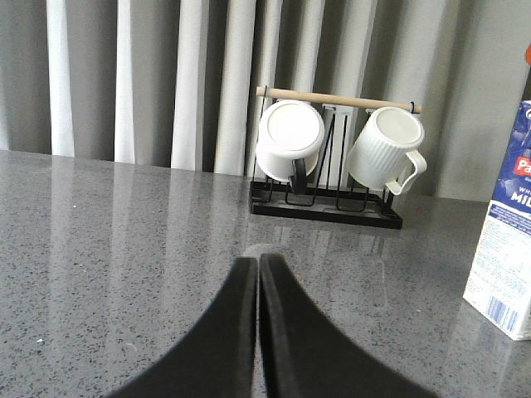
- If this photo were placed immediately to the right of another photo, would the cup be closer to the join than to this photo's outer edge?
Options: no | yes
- no
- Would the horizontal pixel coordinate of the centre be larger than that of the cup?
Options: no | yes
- no
